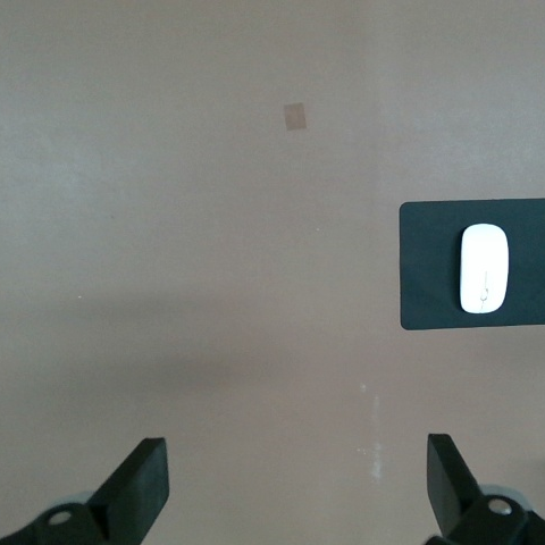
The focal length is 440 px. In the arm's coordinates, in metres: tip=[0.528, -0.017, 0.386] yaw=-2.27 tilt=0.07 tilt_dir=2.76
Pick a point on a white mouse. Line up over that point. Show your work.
White mouse: pixel (484, 256)
Going straight down, the gripper lands at: (311, 278)
Error right in the picture ~ 0.212 m
Error up in the picture ~ 0.025 m
Picture right, in the arm's axes = (cos(yaw), sin(yaw)) = (cos(-2.27), sin(-2.27)) = (-0.644, -0.765)
Picture up, in the arm's axes = (-sin(yaw), cos(yaw)) = (0.765, -0.644)
Move = error right * picture right + error up * picture up = 0.212 * (-0.644, -0.765) + 0.025 * (0.765, -0.644) = (-0.117, -0.178) m
New position = tip + move = (0.528, -0.017) + (-0.117, -0.178) = (0.411, -0.195) m
Distance to move = sqrt((-0.117)**2 + (-0.178)**2) = 0.213 m
Lined up already (within 0.02 m)? 0.213 >= 0.02, so no
